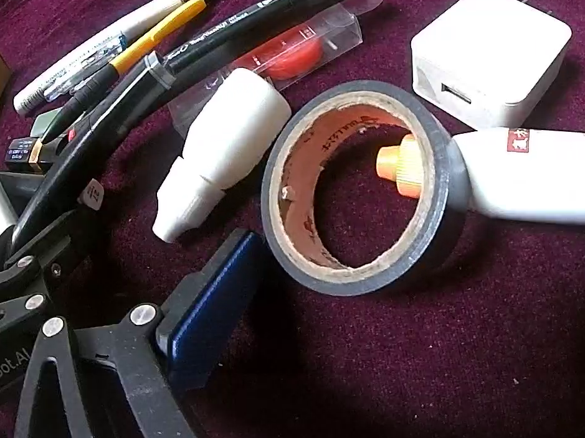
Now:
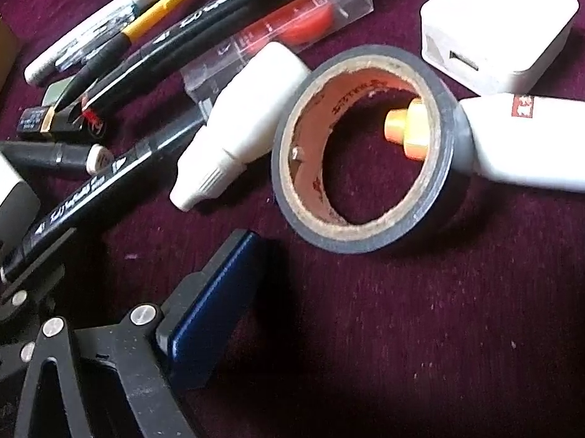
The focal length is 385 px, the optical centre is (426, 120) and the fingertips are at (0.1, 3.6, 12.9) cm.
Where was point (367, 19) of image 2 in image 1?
[356, 52]
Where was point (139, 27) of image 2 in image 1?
[127, 58]
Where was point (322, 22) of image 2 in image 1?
[310, 56]
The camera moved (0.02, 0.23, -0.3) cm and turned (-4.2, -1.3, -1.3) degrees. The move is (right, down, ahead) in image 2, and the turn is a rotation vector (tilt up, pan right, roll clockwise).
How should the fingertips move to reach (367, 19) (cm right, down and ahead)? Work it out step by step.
In image 1: (356, 52)
Lens distortion: small
Without the rotation = (356, 52) rotated by (4.2, 1.3, 1.3) degrees = (366, 21)
Disparity in y = 21 − 19 = 2 px, too small to triangulate
Depth ≈ 15.9 cm
Right of the camera = (x − centre x) × depth ÷ focal length = (367 − 426) × 15.9 ÷ 385 = -2.4 cm
Down from the camera = (y − centre y) × depth ÷ focal length = (19 − 120) × 15.9 ÷ 385 = -4.2 cm
From the fingertips = (right, down, depth) − fingertips = (-2.4, -4.2, 15.9) − (0.1, 3.6, 12.9) = (-2.5, -7.8, 3.0) cm
Would the fingertips close on that exact spot? no
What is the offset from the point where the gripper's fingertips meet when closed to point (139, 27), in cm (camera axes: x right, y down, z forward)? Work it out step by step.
In image 1: (127, 58)
Lens distortion: too large to triangulate
Depth ≈ 14.5 cm
Right of the camera ≈ -14.0 cm
Down from the camera ≈ -4.5 cm
From the fingertips = (right, down, depth) − fingertips = (-14.0, -4.5, 14.5) − (0.1, 3.6, 12.9) = (-14.1, -8.1, 1.6) cm
Would the fingertips close on that exact spot? no
